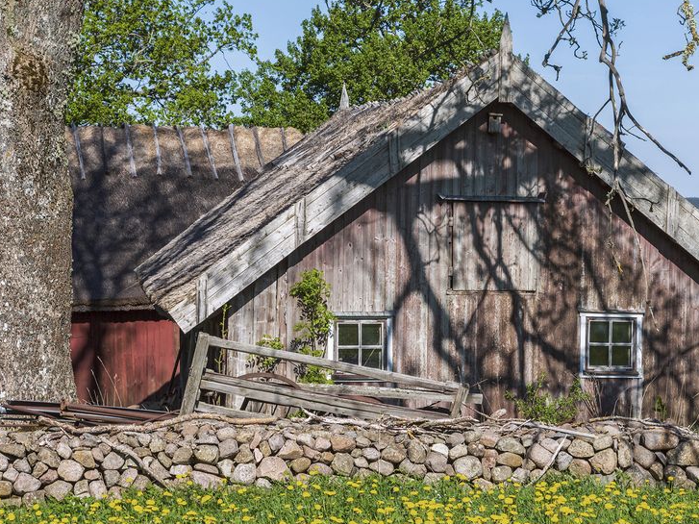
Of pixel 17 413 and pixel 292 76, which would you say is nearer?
pixel 17 413

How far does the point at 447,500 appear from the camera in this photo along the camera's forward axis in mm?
8879

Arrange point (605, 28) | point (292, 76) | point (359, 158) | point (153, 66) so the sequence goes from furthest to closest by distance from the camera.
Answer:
point (292, 76) > point (153, 66) > point (359, 158) > point (605, 28)

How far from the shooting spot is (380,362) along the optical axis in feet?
40.3

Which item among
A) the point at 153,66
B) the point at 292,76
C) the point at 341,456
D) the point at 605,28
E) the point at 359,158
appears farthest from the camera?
the point at 292,76

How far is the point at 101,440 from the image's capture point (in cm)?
962

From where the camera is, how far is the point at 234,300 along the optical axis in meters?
11.7

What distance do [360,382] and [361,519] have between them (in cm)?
410

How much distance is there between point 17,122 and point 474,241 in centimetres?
556

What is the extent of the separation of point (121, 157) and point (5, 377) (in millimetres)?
9388

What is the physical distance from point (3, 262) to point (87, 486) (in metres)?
2.66

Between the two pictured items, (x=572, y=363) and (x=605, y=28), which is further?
(x=572, y=363)

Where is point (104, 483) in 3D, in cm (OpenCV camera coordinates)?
(-237, 214, 953)

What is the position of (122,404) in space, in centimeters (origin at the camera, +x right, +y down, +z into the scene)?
(-389, 244, 1693)

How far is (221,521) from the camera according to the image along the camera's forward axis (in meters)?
8.29

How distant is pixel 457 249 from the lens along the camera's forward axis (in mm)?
12331

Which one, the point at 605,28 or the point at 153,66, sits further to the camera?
the point at 153,66

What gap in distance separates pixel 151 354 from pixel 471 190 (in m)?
7.77

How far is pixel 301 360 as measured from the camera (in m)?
10.3

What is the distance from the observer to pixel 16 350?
34.8 feet

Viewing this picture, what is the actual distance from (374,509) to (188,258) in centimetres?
599

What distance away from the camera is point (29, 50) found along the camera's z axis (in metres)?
10.5

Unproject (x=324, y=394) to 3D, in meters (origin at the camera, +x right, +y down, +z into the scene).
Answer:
(-0.26, 1.40, 10.31)
